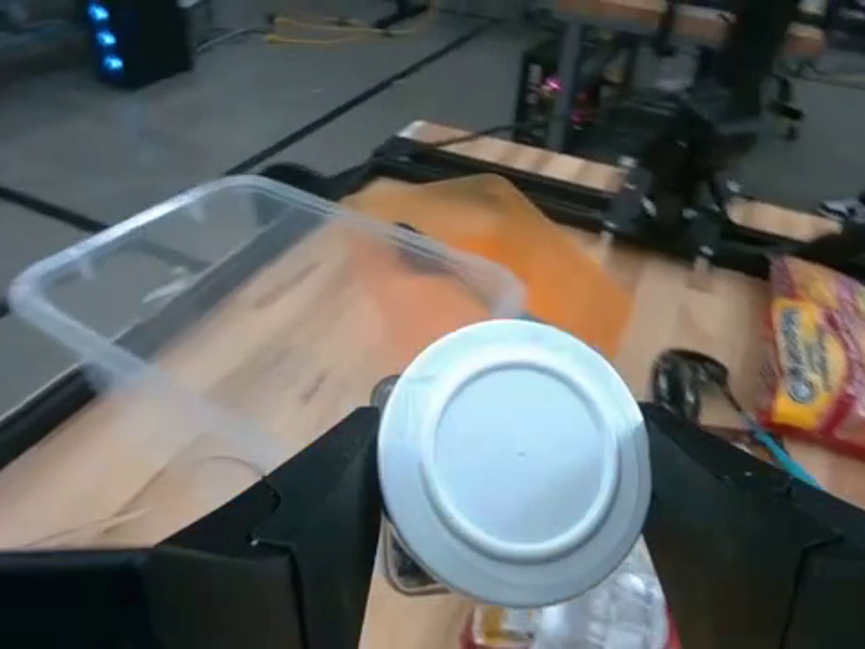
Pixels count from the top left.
A gripper closing on the white lid near (514,438) needs an opening of about 4 centimeters.
The white lid near (514,438) sits 9 centimeters from the camera.
